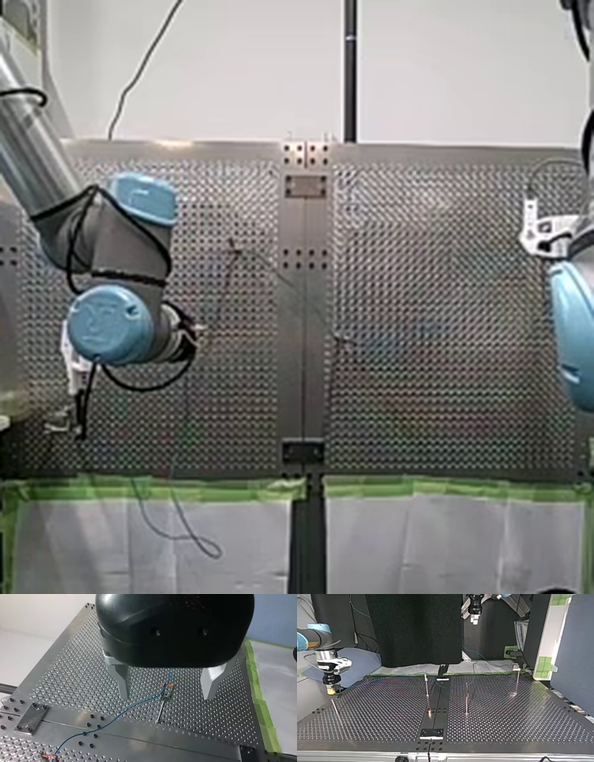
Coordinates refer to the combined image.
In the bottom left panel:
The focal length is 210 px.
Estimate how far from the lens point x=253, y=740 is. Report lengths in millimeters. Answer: In this image, the depth of point x=253, y=740 is roughly 660 millimeters.
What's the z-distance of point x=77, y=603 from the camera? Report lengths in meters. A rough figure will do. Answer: The range from the camera to point x=77, y=603 is 1.60 meters.
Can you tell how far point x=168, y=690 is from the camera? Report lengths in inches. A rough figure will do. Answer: Seen from the camera, point x=168, y=690 lies at a depth of 22 inches.
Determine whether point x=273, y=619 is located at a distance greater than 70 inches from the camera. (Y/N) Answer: N
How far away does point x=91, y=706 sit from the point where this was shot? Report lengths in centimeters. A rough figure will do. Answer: Point x=91, y=706 appears at a camera distance of 66 centimeters.
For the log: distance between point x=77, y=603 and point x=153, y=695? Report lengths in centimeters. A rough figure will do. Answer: The distance of point x=77, y=603 from point x=153, y=695 is about 122 centimeters.
